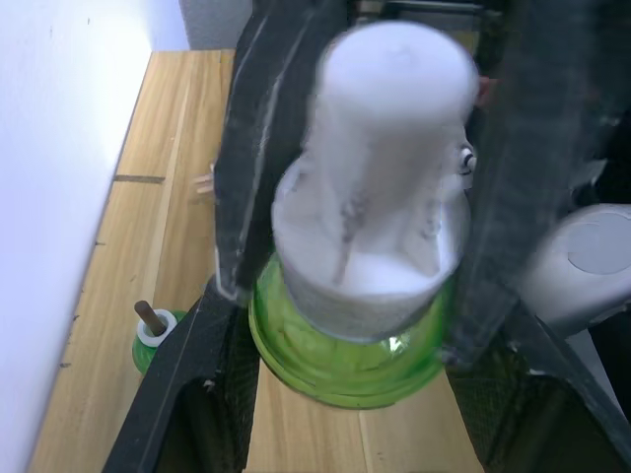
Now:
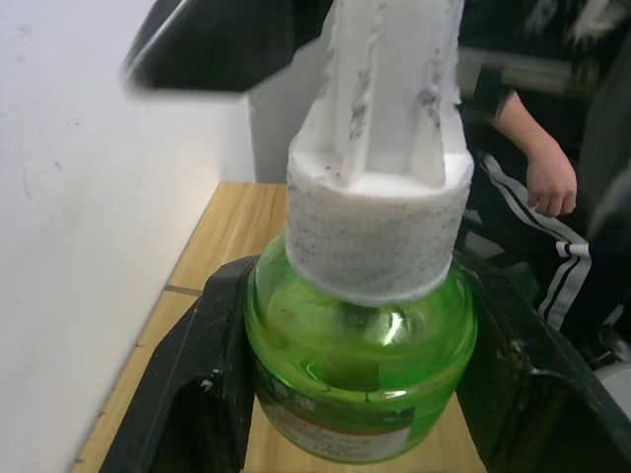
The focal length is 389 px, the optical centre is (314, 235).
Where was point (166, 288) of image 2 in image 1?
[115, 178]
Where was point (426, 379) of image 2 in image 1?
moved
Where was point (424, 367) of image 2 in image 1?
moved
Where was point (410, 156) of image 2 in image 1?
moved
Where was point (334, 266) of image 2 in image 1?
moved
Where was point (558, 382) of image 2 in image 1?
on the gripper
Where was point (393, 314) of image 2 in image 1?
moved
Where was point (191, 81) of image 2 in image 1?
on the gripper
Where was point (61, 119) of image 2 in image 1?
out of view
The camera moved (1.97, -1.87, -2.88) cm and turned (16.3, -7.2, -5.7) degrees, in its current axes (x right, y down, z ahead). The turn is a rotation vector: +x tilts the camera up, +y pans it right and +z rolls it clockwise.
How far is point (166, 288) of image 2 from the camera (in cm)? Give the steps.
Same point in image 1: (115, 178)
Lens distortion: small
Without the rotation = (115, 178) rotated by (-16.3, 7.2, 5.7) degrees = (175, 273)
Shift in y = 273 - 288 = -15 px
Pixels from centre = 273 - 235 = 38 px
Depth = (focal length * move down - pixels from centre * move ahead) / shift = (389 * (-1.87) - 38 * (-2.88)) / (-15) = (-727.43 - (-109.44)) / (-15) = -617.99 / (-15) = 41.2 cm
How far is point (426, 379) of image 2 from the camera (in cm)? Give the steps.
Same point in image 1: it moved, so can't triangulate
Depth: about 6.1 cm
